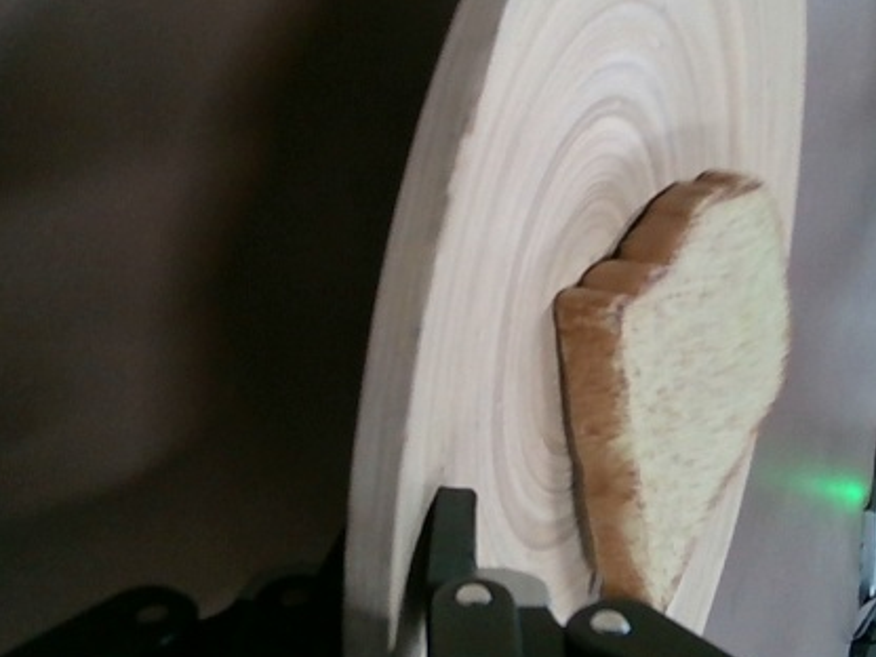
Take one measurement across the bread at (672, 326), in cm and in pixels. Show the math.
Actual span ≈ 12.1 cm
Edges: (659, 194), (696, 545)
Span in the image = √((696 - 659)² + (545 - 194)²) = 353 px
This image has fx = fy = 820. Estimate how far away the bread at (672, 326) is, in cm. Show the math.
Depth = focal length · actual span / span in the image = 820 · 12.1 / 353 = 28.1 cm
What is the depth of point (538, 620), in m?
0.121
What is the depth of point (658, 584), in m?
0.256
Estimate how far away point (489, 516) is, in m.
0.199
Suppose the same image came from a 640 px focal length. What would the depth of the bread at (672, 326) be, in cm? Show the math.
Depth = focal length · actual span / span in the image = 640 · 12.1 / 353 = 21.9 cm
